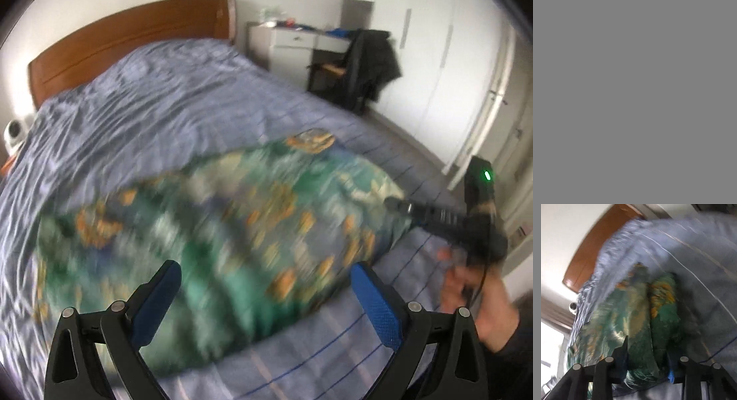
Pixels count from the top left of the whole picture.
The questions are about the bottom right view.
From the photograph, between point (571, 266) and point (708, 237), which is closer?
point (708, 237)

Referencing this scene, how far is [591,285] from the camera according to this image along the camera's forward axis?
1.394 meters

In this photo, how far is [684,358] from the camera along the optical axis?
2.79 inches

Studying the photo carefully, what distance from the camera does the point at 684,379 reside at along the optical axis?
0.183 feet

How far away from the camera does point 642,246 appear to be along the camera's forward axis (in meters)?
0.469

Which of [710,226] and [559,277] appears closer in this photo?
[710,226]

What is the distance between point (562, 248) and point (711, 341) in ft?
7.188

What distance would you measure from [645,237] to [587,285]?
1201 millimetres

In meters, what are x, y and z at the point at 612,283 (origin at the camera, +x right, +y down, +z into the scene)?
(-0.135, -0.093, 0.537)

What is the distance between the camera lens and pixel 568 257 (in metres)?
1.547

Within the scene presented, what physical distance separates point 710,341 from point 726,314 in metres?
0.032

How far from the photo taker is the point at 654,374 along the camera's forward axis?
73 millimetres

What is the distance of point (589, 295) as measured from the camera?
112.8 centimetres

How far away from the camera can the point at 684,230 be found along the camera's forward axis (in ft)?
0.728

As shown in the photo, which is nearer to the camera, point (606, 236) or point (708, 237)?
point (708, 237)

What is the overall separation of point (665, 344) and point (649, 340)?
0.050 ft

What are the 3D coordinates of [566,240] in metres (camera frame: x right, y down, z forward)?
(-1.237, -1.047, 1.369)
